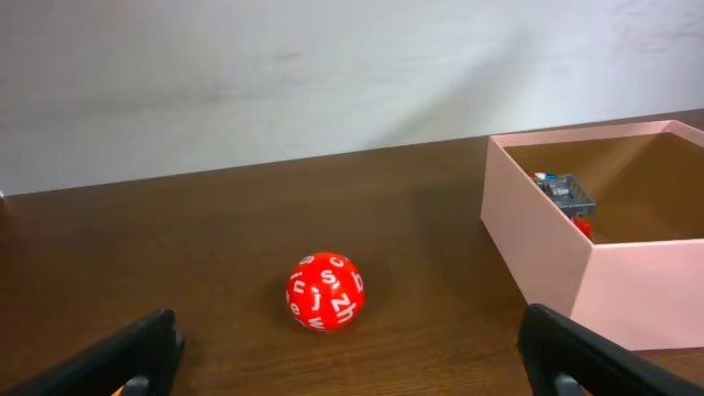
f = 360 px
* **closer to viewer the surface at <167, 323> vs the surface at <452, 249>:** surface at <167, 323>
* **the surface at <579, 112> depth value (cm):** 64.1
* **distance between the surface at <188, 297> and the surface at <145, 309> (cm):** 4.0
* **the surface at <65, 199> / the surface at <167, 323> distance (cm):** 64.9
* **lens-to-surface at <188, 297> distance (cm):** 35.6
